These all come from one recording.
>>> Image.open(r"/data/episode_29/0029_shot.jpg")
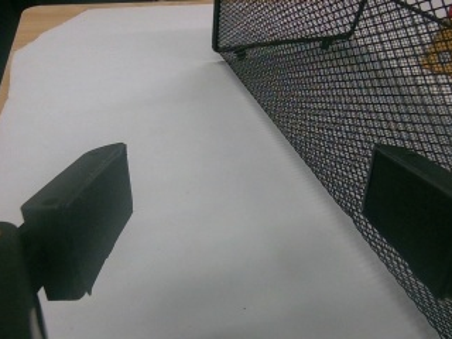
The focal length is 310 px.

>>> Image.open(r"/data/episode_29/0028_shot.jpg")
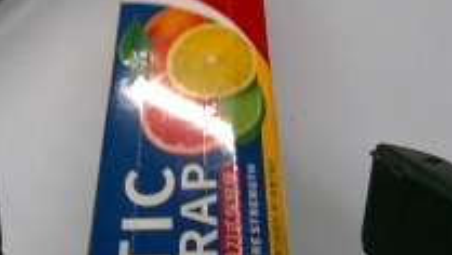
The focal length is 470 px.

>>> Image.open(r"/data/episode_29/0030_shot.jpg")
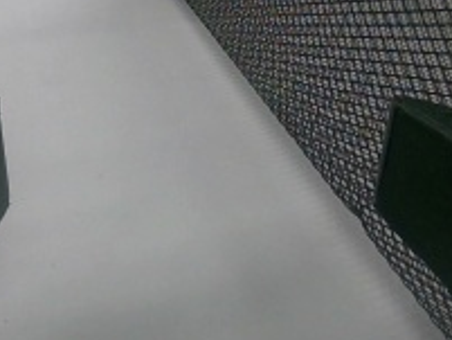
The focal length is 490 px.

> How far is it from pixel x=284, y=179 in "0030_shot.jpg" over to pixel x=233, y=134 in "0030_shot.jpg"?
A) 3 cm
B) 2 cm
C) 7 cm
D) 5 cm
A) 3 cm
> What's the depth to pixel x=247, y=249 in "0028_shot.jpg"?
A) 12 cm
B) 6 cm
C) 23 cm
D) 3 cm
A) 12 cm
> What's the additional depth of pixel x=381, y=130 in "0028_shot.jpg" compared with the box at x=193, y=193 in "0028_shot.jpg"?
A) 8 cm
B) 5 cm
A) 8 cm
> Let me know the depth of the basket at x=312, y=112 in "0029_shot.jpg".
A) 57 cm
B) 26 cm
B) 26 cm
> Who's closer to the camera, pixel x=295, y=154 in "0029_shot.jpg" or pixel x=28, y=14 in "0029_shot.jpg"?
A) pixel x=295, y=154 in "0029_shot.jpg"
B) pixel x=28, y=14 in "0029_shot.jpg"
A) pixel x=295, y=154 in "0029_shot.jpg"
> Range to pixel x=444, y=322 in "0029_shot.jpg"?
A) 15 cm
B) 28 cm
A) 15 cm
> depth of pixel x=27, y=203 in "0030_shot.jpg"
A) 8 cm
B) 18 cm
B) 18 cm
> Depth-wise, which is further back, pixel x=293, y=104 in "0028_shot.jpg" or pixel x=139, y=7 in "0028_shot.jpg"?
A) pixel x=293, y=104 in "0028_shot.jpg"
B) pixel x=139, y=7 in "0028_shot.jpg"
A) pixel x=293, y=104 in "0028_shot.jpg"
